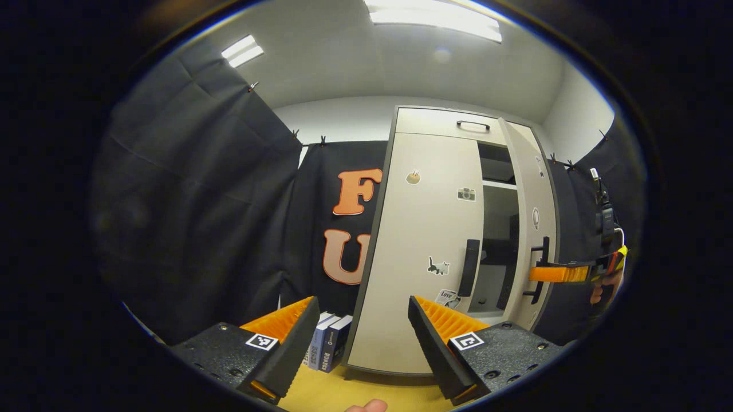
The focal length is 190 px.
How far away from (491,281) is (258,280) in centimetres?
112.0

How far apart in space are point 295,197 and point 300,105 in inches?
79.64

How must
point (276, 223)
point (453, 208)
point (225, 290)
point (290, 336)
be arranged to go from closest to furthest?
point (290, 336) → point (453, 208) → point (225, 290) → point (276, 223)

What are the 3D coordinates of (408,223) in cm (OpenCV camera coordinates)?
(10.4, 4.0, 42.5)

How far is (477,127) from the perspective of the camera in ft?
1.581

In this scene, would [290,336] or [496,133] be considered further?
[496,133]

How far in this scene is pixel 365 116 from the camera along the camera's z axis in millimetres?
1839

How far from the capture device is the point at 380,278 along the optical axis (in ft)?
1.300

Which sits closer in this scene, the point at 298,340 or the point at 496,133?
the point at 298,340

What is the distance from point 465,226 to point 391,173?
24.8 cm

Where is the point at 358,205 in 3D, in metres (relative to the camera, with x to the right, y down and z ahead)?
(-0.039, -0.020, 1.039)

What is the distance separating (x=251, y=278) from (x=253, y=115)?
92.1 centimetres

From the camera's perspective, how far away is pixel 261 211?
826 mm

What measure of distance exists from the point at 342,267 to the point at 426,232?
709mm

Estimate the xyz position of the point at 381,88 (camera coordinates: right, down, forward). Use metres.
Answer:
(0.198, -1.676, 1.799)

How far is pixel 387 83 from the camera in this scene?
5.552 ft

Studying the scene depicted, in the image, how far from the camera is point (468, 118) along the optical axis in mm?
504

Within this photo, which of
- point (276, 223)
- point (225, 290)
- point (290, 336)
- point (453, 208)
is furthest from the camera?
point (276, 223)

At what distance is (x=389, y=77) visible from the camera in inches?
62.37

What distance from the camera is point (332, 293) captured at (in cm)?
97.3

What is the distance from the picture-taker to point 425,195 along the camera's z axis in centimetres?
43.9

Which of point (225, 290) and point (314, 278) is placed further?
point (314, 278)

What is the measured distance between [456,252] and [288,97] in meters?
2.899
